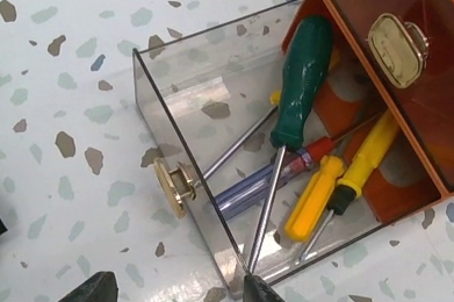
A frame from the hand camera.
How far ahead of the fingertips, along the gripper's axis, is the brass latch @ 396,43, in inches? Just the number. 5.4
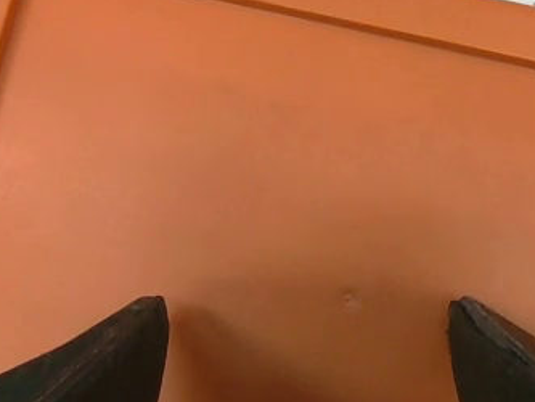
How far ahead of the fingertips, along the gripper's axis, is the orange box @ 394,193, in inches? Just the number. 1.0
